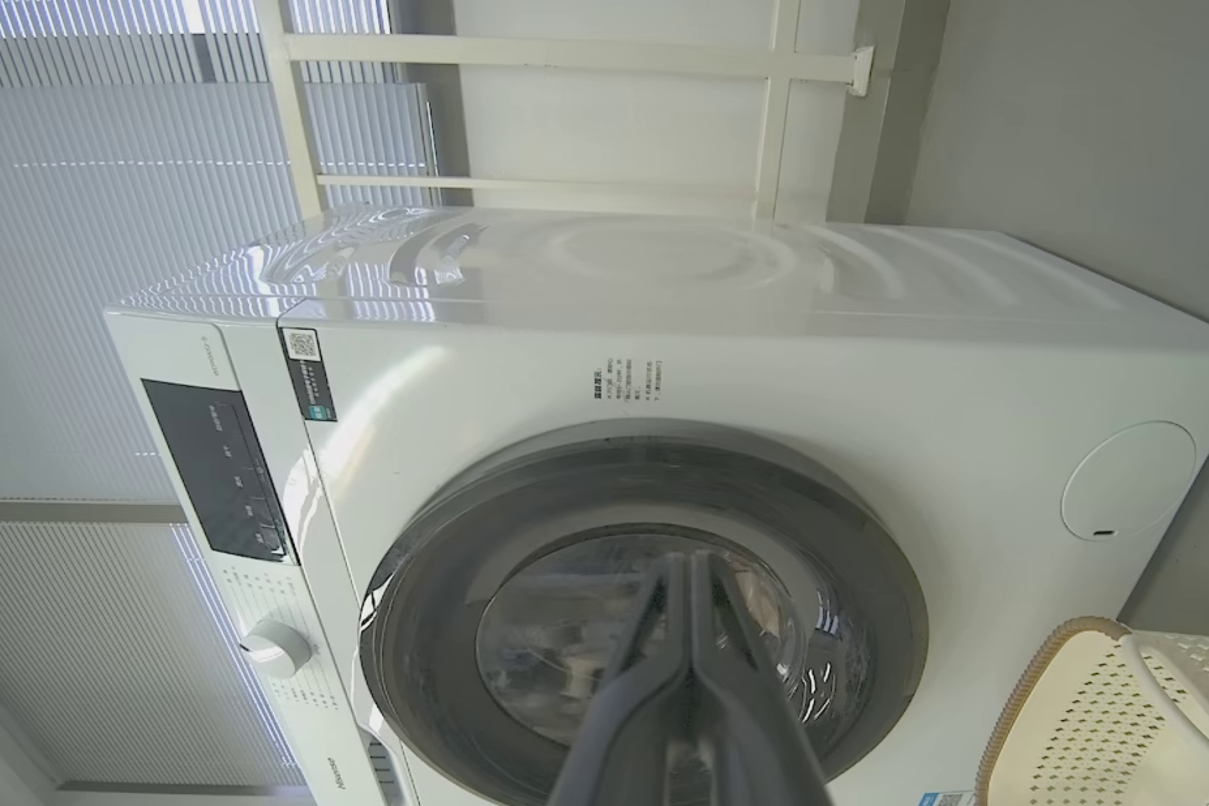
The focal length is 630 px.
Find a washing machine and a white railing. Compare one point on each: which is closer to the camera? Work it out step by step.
Washing machine: at (488, 402), depth ≈ 41.2 cm
White railing: at (777, 63), depth ≈ 97.6 cm
Compare the depths: 41.2 < 97.6
Answer: washing machine
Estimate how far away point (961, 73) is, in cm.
85.0
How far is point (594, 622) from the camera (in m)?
0.53
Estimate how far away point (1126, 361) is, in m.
0.41
